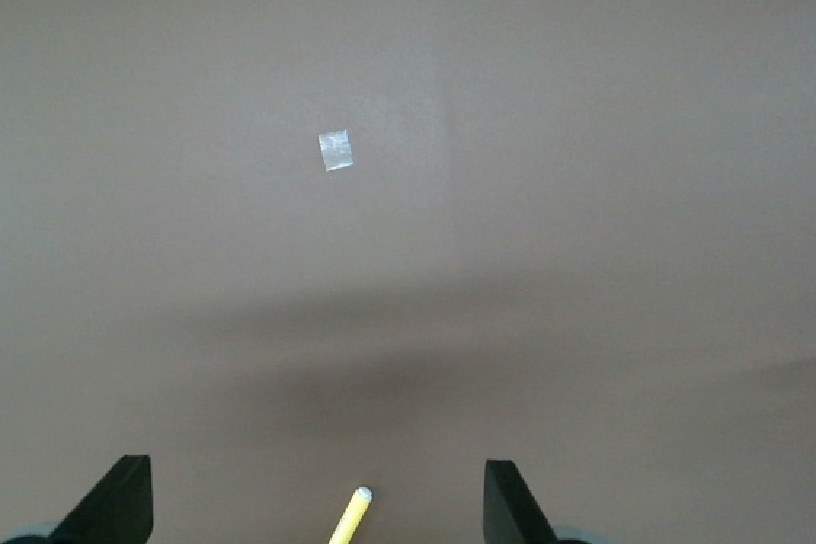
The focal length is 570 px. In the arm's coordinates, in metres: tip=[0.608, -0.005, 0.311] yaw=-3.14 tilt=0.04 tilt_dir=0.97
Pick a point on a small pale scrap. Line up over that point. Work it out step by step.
Small pale scrap: pixel (336, 146)
Where the gripper would land: (352, 284)
Error right in the picture ≈ -0.011 m
Error up in the picture ≈ 0.117 m
Picture right, in the arm's axes = (cos(yaw), sin(yaw)) = (cos(-3.14), sin(-3.14)) = (-1.000, -0.002)
Picture up, in the arm's axes = (-sin(yaw), cos(yaw)) = (0.002, -1.000)
Move = error right × picture right + error up × picture up = -0.011 × (-1.000, -0.002) + 0.117 × (0.002, -1.000) = (0.011, -0.117) m
New position = tip + move = (0.608, -0.005) + (0.011, -0.117) = (0.619, -0.122) m
Distance to move = √(0.011² + (-0.117)²) = 0.118 m
Lined up already (within 0.02 m)? 0.118 ≥ 0.02, so no
